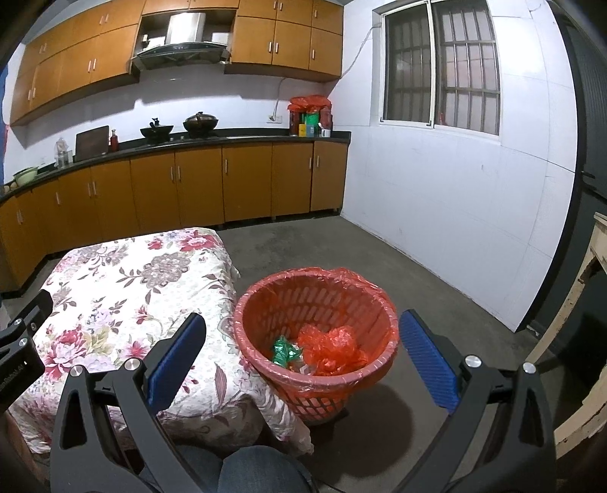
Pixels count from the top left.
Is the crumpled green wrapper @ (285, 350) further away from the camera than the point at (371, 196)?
No
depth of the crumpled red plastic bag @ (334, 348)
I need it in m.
About 0.401 m.
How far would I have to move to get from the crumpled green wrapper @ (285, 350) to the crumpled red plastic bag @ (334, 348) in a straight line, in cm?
My estimate is 10.7 cm.
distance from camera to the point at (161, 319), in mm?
About 332 mm from the camera.
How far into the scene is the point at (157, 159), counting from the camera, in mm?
Approximately 1423 mm.
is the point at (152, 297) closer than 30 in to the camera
Yes
